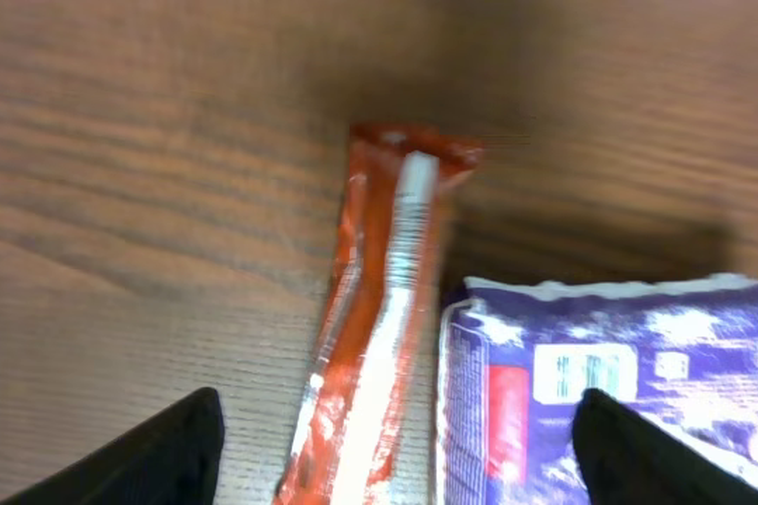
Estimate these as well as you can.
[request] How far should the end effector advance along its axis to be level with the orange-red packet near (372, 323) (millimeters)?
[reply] 71mm or so.
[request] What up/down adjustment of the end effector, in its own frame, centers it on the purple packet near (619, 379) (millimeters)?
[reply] The gripper should go 32mm down.
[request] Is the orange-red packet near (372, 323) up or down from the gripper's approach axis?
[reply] You'd move down.
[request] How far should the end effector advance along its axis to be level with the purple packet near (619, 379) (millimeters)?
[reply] 46mm or so.
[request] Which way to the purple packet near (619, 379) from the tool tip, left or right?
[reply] The answer is right.
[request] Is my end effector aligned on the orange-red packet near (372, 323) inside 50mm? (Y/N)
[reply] Y
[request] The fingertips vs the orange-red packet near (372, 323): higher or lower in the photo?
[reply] The fingertips are lower in the photo.
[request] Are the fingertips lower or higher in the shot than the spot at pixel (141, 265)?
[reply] In the shot, the fingertips appear lower than the spot at pixel (141, 265).
